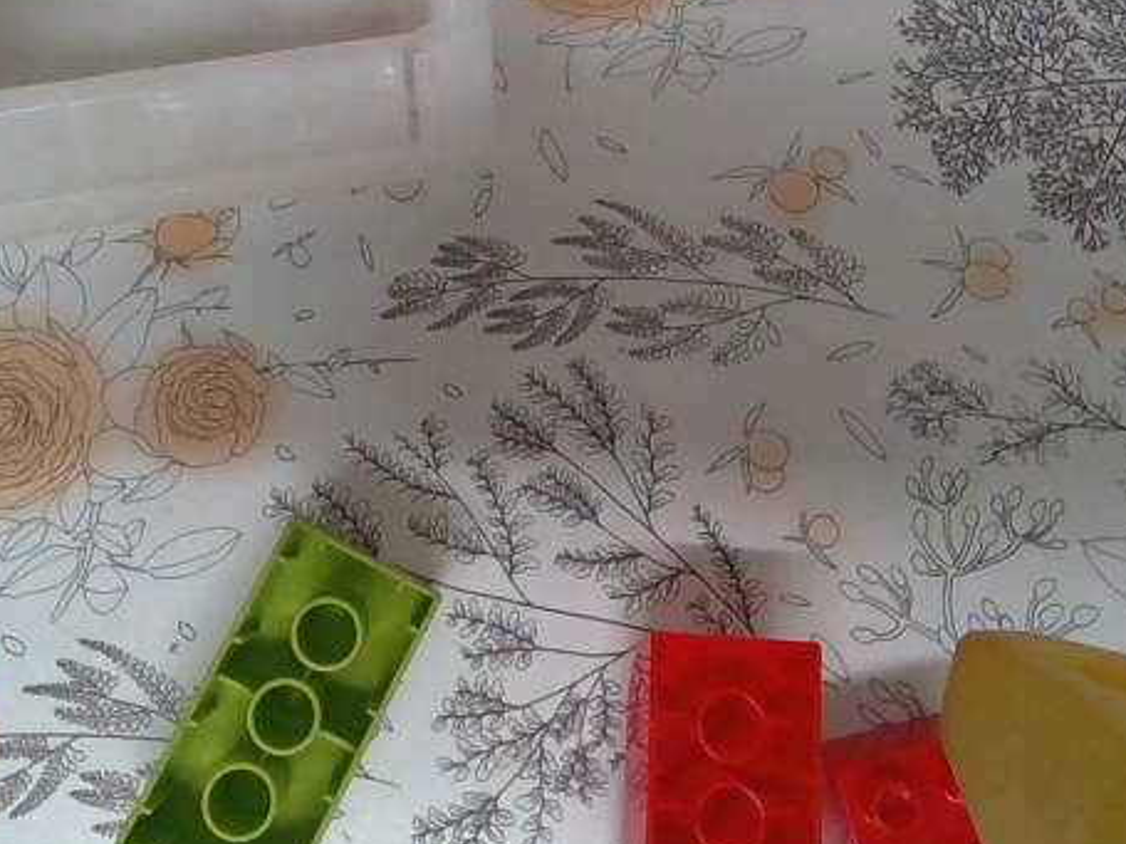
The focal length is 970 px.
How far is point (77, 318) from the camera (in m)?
0.208
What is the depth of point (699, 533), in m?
0.204
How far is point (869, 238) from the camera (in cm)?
22.0
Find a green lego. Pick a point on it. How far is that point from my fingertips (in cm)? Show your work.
Where the fingertips would meet: at (469, 691), depth: about 9.3 cm
Green lego: at (233, 813), depth: about 17.0 cm
Forward = object depth - fingertip depth = 17.0 - 9.3 = 7.7 cm
Right of the fingertips: about -4.1 cm
Down from the fingertips: about 5.1 cm
Distance = sqrt(forward^2 + right^2 + down^2) = sqrt(7.7^2 + (-4.1)^2 + 5.1^2) = 10.1 cm
